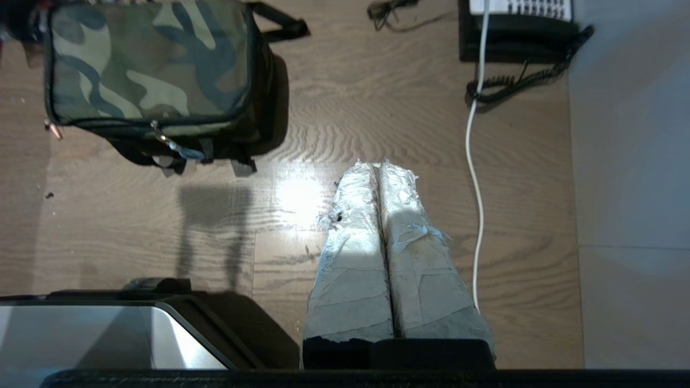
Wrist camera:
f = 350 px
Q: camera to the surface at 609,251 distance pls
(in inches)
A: 22.2 in
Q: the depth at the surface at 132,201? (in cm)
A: 67.0 cm
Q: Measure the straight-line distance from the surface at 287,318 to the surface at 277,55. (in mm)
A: 515 mm
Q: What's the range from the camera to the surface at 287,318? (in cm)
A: 64.4 cm
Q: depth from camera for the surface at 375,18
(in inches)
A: 27.9 in
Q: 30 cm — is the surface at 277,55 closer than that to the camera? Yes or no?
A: No
